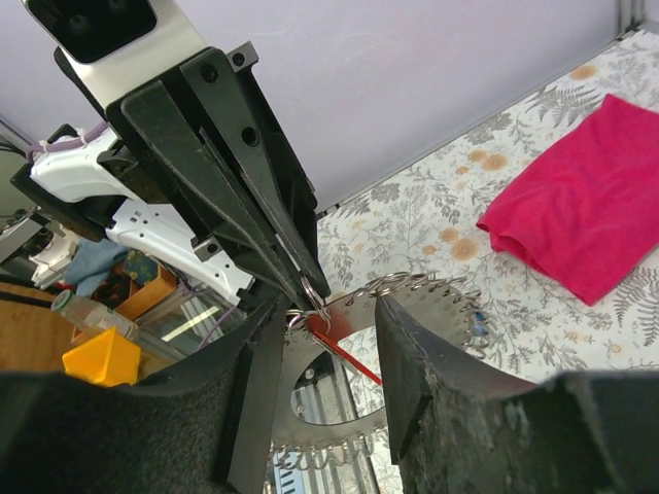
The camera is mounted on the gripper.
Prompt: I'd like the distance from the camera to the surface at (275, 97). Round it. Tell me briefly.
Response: That's 28 inches.

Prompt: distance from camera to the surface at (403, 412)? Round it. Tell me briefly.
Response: I'd estimate 4 inches.

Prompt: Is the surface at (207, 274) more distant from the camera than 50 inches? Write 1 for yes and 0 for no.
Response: 0

